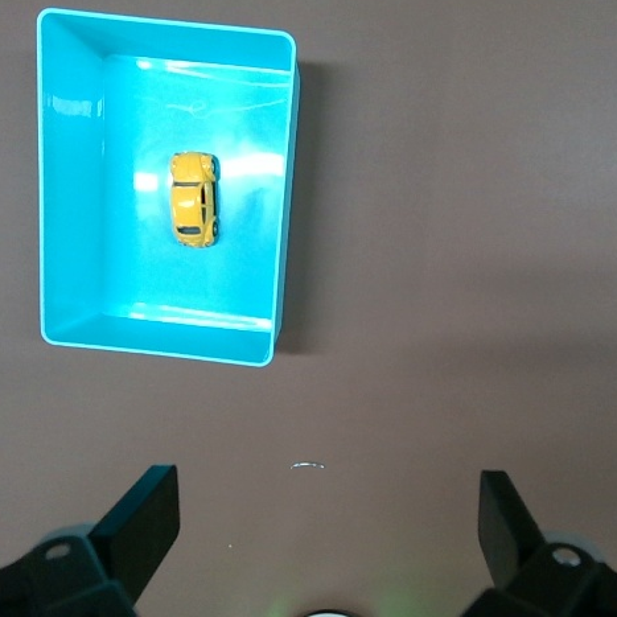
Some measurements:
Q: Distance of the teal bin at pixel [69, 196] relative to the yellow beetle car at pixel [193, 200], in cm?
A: 12.7
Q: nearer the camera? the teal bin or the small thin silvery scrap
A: teal bin
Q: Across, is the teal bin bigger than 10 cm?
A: Yep.
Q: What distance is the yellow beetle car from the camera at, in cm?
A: 55.8
